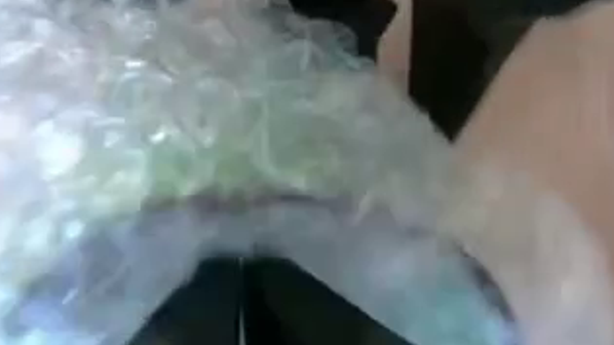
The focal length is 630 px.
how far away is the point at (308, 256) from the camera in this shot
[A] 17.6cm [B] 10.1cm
[B] 10.1cm

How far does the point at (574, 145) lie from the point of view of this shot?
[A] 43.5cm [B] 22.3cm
[B] 22.3cm

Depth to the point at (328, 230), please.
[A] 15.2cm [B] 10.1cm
[B] 10.1cm

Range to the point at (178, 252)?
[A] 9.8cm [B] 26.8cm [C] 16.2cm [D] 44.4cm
[A] 9.8cm

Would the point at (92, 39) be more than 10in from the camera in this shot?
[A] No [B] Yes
[A] No

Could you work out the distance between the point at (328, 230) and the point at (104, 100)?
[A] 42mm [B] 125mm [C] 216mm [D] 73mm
[A] 42mm

